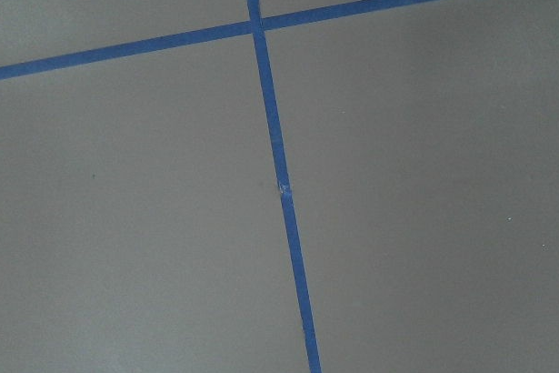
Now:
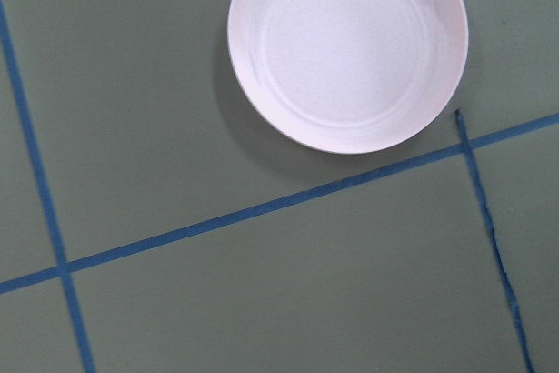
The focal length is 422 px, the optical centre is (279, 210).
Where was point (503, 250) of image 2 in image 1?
out of view
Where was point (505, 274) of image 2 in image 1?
out of view
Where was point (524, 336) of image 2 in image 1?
out of view
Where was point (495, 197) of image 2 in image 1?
out of view
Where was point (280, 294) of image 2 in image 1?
[462, 101]
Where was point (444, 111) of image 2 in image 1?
out of view
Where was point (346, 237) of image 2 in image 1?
[553, 46]
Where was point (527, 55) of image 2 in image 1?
out of view
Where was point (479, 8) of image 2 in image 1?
out of view
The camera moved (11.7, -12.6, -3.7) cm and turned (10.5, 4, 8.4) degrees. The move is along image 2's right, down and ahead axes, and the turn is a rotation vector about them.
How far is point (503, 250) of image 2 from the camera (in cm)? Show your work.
In image 1: out of view, so can't triangulate
Estimated depth ≈ 42.7 cm
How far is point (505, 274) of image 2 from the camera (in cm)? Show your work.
In image 1: out of view, so can't triangulate
Estimated depth ≈ 42.7 cm
